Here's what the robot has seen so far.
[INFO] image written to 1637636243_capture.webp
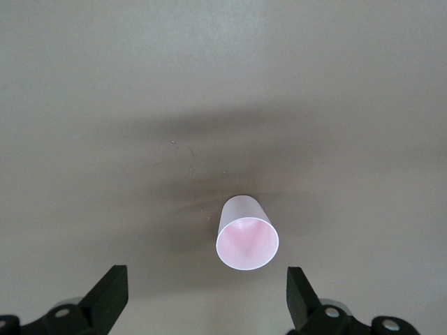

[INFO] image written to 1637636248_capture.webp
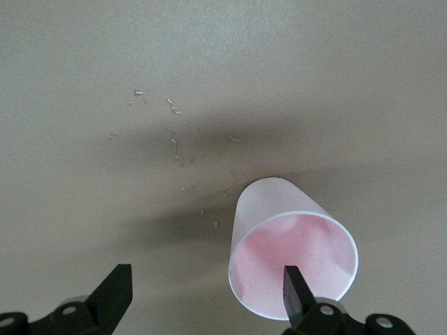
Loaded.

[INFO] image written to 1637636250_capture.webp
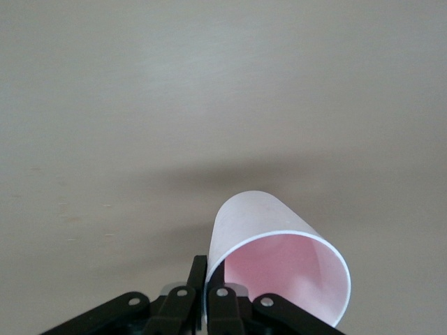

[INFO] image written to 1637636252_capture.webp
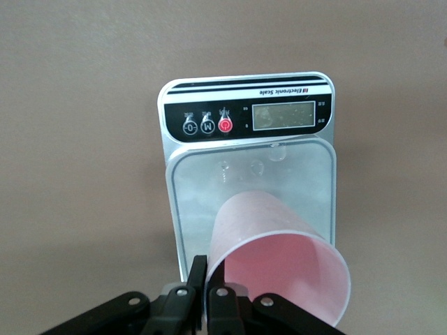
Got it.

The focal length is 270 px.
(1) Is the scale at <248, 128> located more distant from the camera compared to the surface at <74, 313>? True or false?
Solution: False
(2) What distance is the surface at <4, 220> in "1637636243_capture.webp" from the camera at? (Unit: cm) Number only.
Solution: 38.4
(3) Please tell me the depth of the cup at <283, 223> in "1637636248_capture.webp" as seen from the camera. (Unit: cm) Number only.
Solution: 23.5
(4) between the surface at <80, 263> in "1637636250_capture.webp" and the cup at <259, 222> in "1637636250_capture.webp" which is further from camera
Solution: surface at <80, 263> in "1637636250_capture.webp"
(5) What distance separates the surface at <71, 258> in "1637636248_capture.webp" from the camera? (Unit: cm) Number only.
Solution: 24.4
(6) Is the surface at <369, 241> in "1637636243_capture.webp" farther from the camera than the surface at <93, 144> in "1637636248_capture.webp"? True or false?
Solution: True
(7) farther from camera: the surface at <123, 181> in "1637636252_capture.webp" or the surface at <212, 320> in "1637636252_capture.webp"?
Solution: surface at <123, 181> in "1637636252_capture.webp"
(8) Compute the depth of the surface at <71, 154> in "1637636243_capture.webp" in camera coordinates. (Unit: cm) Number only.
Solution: 35.5
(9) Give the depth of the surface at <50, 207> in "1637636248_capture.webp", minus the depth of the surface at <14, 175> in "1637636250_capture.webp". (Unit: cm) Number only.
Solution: -5.6
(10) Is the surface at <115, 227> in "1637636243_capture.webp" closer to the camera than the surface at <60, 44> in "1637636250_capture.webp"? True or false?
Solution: False
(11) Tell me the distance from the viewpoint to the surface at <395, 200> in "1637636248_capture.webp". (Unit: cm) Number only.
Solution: 23.7
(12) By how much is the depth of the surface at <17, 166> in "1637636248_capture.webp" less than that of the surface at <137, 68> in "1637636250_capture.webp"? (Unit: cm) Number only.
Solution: 5.0
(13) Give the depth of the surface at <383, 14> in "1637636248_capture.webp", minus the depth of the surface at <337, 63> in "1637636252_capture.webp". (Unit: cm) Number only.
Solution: -5.2
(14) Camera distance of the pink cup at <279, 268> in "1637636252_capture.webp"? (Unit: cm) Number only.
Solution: 19.4
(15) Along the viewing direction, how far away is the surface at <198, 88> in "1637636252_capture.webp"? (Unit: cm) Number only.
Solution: 20.4
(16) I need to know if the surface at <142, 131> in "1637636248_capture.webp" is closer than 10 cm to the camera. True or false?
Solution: False
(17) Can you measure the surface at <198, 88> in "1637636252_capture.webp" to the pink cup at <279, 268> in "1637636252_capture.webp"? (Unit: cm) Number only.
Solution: 14.5
